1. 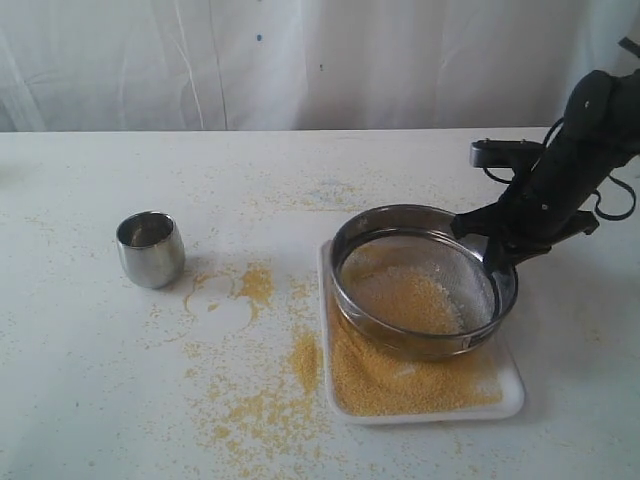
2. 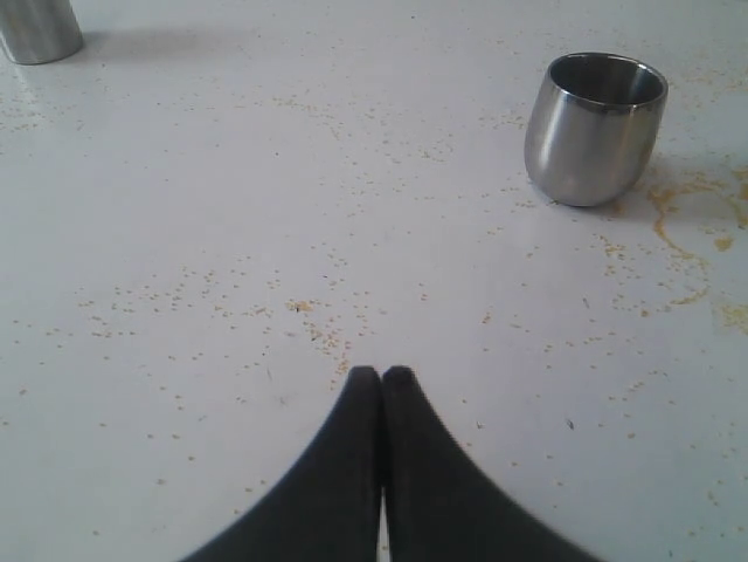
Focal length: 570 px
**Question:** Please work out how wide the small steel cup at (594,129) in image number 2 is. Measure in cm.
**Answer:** 7.2

